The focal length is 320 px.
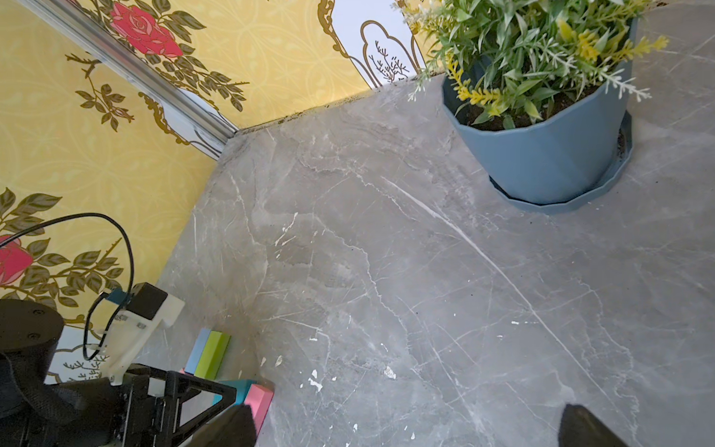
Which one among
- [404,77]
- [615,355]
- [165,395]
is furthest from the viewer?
[404,77]

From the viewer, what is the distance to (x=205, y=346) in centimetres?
49.9

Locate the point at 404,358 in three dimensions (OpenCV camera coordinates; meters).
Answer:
(0.049, 0.128, 0.319)

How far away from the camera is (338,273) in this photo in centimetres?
42.7

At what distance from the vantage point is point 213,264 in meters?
0.63

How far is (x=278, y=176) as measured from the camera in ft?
2.09

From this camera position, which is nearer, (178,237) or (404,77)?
(404,77)

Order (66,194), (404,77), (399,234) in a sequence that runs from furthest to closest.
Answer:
(66,194), (404,77), (399,234)

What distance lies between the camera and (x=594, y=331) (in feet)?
0.76

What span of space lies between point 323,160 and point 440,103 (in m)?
0.21

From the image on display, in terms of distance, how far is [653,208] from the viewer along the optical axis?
0.797 feet

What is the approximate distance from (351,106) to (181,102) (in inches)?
16.17

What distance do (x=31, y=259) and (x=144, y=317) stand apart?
0.44 meters

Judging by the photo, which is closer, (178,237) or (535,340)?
(535,340)

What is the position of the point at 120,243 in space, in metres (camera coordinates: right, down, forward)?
(-0.474, 0.041, 0.728)

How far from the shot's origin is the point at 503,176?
26.4 centimetres

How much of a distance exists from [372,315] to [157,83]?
675 millimetres

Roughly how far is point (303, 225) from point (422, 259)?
0.740 ft

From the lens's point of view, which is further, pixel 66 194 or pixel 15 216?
pixel 66 194

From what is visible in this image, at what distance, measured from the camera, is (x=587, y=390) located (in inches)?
8.57

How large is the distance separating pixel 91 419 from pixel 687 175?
0.53 meters

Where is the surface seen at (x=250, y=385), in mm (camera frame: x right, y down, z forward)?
(-126, 186, 408)

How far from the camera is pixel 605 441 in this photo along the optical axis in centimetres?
6.8
